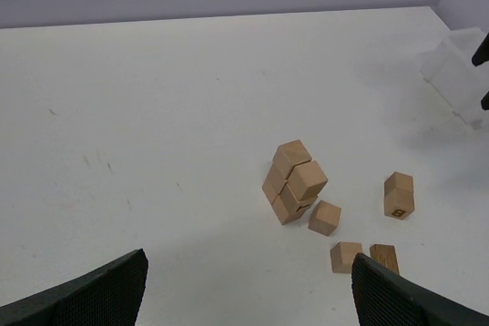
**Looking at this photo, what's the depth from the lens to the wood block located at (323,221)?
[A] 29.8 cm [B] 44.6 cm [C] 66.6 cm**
B

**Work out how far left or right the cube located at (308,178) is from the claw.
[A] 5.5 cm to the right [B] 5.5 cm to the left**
A

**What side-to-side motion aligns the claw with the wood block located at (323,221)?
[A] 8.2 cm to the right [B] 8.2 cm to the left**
A

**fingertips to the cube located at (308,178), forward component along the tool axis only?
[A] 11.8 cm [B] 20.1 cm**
B

